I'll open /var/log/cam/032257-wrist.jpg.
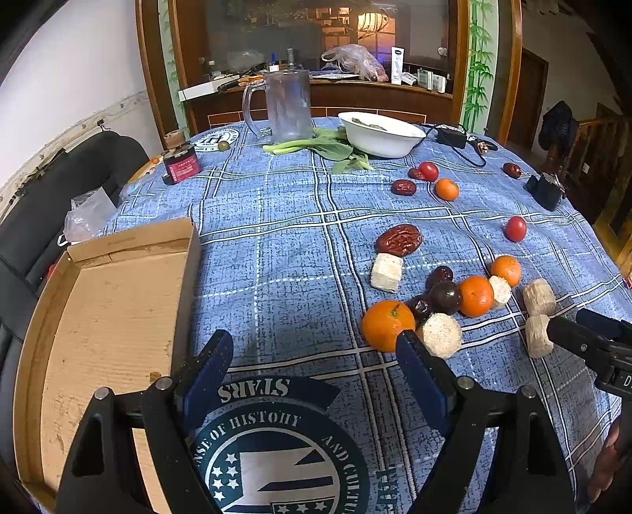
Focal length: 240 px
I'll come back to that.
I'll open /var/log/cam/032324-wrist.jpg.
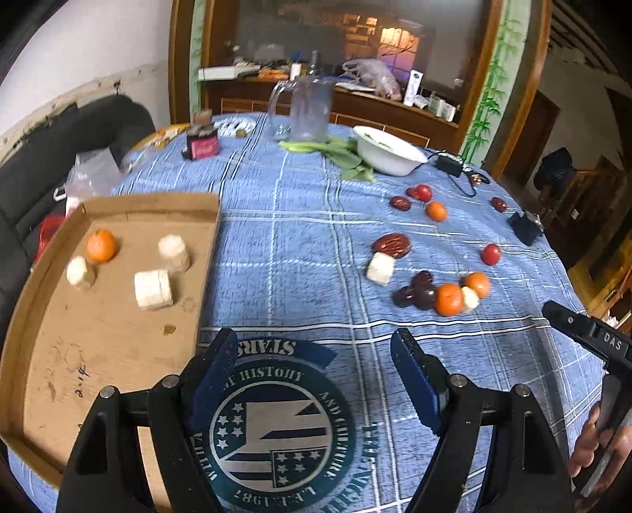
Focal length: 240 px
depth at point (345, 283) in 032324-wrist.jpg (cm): 23
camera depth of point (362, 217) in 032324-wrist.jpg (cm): 31
